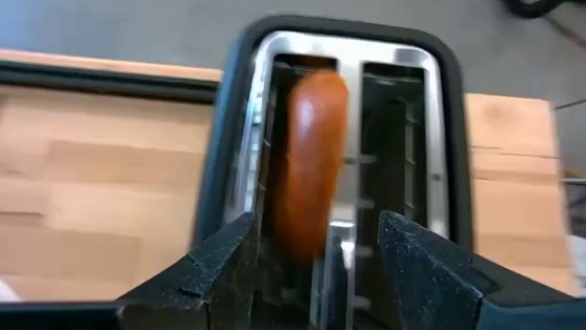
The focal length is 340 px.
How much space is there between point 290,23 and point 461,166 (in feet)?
0.389

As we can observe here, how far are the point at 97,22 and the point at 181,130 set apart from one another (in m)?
1.314

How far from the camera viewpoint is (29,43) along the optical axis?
132.2 centimetres

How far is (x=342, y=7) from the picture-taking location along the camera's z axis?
56.22 inches

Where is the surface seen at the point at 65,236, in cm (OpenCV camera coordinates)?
(-21.3, 6.8, 31.9)

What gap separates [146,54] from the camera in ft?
4.363

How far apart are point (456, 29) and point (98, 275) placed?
5.076 ft

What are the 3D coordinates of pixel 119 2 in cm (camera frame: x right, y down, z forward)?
(-70.0, -65.5, 139.0)

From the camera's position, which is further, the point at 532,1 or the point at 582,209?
the point at 532,1

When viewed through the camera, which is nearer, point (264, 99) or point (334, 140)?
point (334, 140)

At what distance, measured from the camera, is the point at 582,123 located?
1.314 metres

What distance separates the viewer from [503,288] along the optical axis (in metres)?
0.063

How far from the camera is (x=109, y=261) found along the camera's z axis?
31.5cm

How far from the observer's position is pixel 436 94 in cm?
18.0

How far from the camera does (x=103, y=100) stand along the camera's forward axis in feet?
1.181

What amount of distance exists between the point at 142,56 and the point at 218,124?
4.385 ft

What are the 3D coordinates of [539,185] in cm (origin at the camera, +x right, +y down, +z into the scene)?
(26.0, 2.2, 36.0)

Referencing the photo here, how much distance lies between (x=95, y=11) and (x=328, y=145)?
5.201 ft

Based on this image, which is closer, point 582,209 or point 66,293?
point 66,293

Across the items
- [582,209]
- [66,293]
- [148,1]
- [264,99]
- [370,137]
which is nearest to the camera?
[264,99]

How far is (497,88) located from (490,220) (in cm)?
122.7

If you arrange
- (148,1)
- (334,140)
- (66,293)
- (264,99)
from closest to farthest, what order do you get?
(334,140) → (264,99) → (66,293) → (148,1)

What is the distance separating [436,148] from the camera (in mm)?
171
